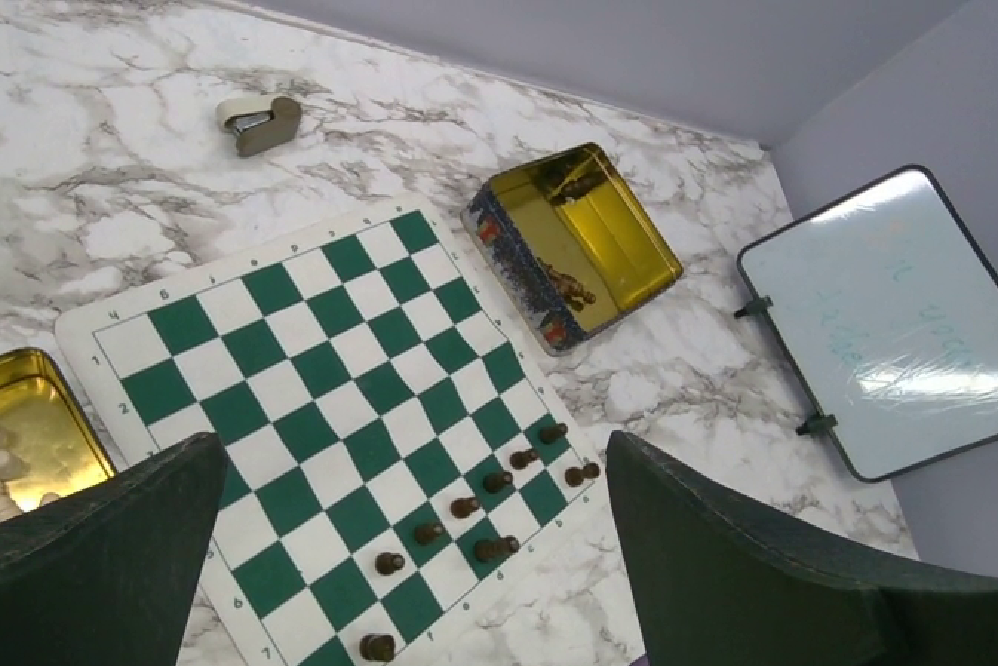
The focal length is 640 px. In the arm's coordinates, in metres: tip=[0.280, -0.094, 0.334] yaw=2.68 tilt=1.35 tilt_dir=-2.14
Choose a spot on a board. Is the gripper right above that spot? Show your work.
Board: pixel (322, 349)
Going straight down, the gripper lands at: (214, 591)
Offset right in the picture ≈ 0.054 m
Offset up in the picture ≈ 0.181 m
Picture right, in the arm's axes = (cos(yaw), sin(yaw)) = (cos(2.68), sin(2.68)) = (-0.895, 0.445)
Picture up, in the arm's axes = (-sin(yaw), cos(yaw)) = (-0.445, -0.895)
Move = offset right × picture right + offset up × picture up = 0.054 × (-0.895, 0.445) + 0.181 × (-0.445, -0.895) = (-0.129, -0.138) m
Target = tip + move = (0.280, -0.094) + (-0.129, -0.138) = (0.151, -0.232) m
Distance to move = √((-0.129)² + (-0.138)²) = 0.189 m
Lined up (within 0.02 m)? 0.189 ≥ 0.02, so no
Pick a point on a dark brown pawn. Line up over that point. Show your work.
Dark brown pawn: pixel (375, 644)
Going straight down, the gripper lands at: (214, 591)
Offset right in the picture ≈ 0.102 m
Offset up in the picture ≈ -0.031 m
Picture right, in the arm's axes = (cos(yaw), sin(yaw)) = (cos(2.68), sin(2.68)) = (-0.895, 0.445)
Picture up, in the arm's axes = (-sin(yaw), cos(yaw)) = (-0.445, -0.895)
Move = offset right × picture right + offset up × picture up = 0.102 × (-0.895, 0.445) + (-0.031) × (-0.445, -0.895) = (-0.077, 0.073) m
Target = tip + move = (0.280, -0.094) + (-0.077, 0.073) = (0.203, -0.021) m
Distance to move = √((-0.077)² + 0.073²) = 0.106 m
Lined up before moving (within 0.02 m)? 0.106 ≥ 0.02, so no
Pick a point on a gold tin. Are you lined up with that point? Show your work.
Gold tin: pixel (12, 386)
Going straight down, the gripper lands at: (214, 591)
Offset right in the picture ≈ -0.139 m
Offset up in the picture ≈ 0.113 m
Picture right, in the arm's axes = (cos(yaw), sin(yaw)) = (cos(2.68), sin(2.68)) = (-0.895, 0.445)
Picture up, in the arm's axes = (-sin(yaw), cos(yaw)) = (-0.445, -0.895)
Move = offset right × picture right + offset up × picture up = -0.139 × (-0.895, 0.445) + 0.113 × (-0.445, -0.895) = (0.074, -0.163) m
Target = tip + move = (0.280, -0.094) + (0.074, -0.163) = (0.354, -0.257) m
Distance to move = √(0.074² + (-0.163)²) = 0.179 m
Lined up (within 0.02 m)? 0.179 ≥ 0.02, so no
